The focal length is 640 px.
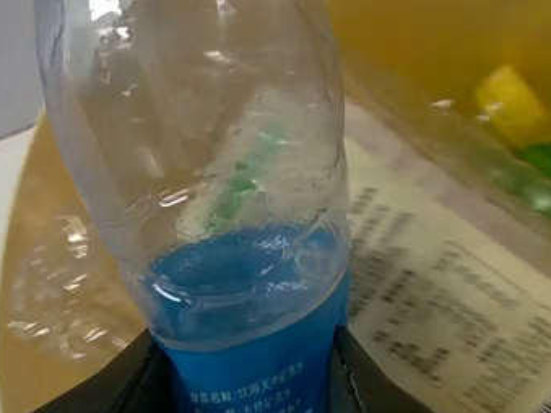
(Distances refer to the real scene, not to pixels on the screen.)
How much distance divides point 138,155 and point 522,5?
13.7cm

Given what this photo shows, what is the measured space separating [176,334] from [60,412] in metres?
0.029

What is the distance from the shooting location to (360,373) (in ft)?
0.353

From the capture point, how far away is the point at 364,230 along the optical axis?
15.1 centimetres

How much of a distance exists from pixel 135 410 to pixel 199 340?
0.064ft

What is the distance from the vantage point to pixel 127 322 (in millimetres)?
230

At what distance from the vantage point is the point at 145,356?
116 millimetres

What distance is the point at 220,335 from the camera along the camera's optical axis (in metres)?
0.111

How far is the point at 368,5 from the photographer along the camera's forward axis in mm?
234

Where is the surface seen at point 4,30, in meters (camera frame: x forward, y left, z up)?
(0.542, 0.225, 0.145)

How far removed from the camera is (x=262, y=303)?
115 mm

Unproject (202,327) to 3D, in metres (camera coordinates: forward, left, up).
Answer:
(0.112, 0.013, -0.022)

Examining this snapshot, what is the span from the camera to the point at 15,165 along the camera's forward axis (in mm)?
736

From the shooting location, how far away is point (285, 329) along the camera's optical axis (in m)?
0.114

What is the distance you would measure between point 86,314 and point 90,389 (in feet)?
0.461

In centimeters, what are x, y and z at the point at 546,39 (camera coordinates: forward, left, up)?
(21.7, -9.1, 5.5)
